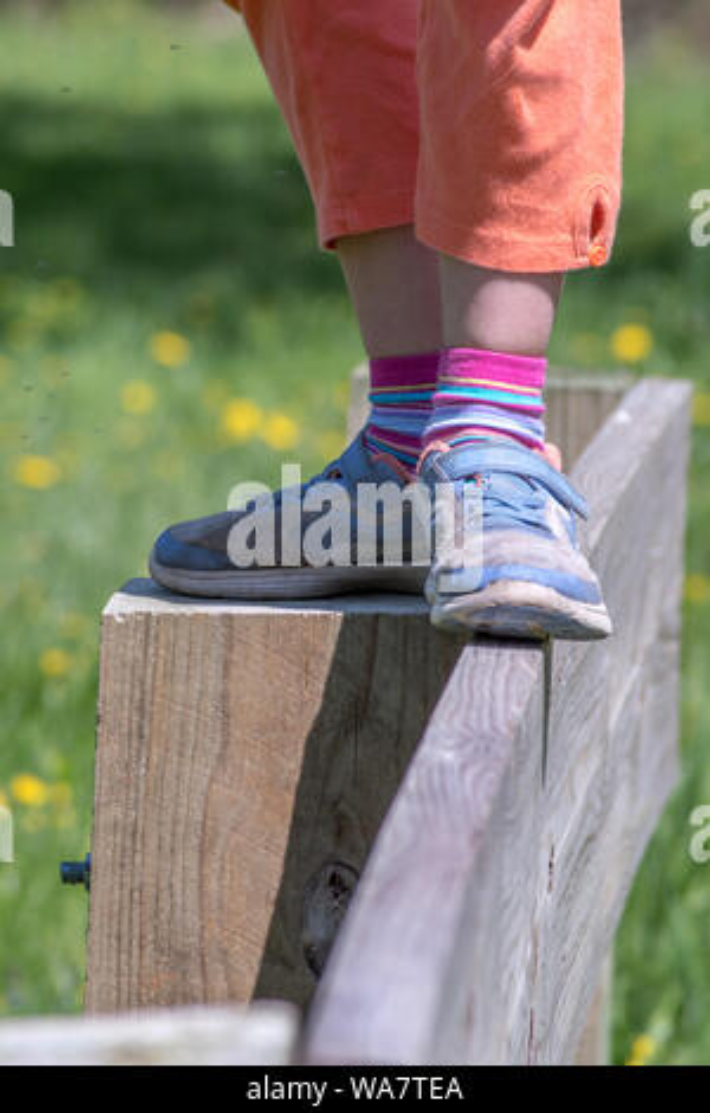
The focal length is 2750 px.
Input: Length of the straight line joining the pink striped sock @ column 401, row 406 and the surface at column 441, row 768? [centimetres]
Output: Straight line: 48 centimetres.
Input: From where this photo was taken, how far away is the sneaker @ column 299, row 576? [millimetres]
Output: Looks like 1479 millimetres.
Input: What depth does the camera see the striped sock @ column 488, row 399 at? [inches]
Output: Looks like 58 inches.
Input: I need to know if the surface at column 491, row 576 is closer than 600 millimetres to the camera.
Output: Nope
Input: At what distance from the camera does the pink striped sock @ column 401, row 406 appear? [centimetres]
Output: About 161 centimetres from the camera.
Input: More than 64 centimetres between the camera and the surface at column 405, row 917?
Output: Yep
